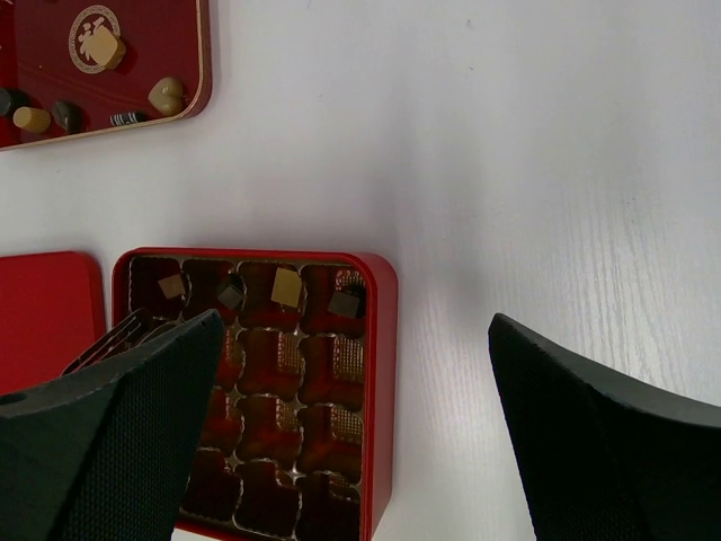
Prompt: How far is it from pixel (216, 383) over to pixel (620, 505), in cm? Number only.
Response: 27.0

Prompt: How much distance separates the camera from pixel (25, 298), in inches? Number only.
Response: 15.3

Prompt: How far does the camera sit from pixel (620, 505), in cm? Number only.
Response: 7.6

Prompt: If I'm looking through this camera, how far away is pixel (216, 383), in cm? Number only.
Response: 30.1

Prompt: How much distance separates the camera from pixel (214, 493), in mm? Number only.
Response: 305

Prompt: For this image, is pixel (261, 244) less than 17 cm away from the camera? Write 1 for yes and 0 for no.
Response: 0

